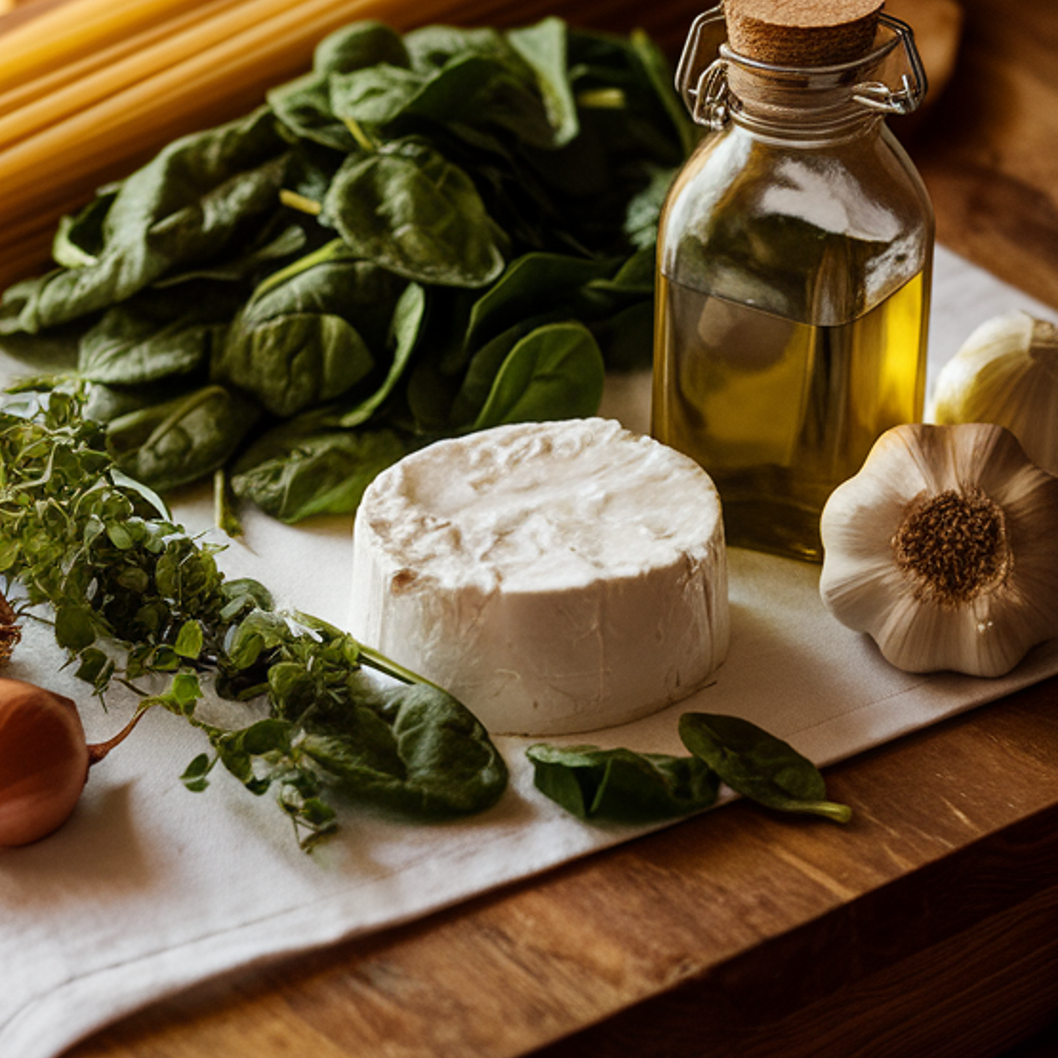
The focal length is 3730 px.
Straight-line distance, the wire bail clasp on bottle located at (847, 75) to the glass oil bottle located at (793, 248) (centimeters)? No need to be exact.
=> 4 cm
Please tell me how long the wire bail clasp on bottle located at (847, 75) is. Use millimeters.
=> 53 mm
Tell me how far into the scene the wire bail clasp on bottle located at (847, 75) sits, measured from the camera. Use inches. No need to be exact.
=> 31 in
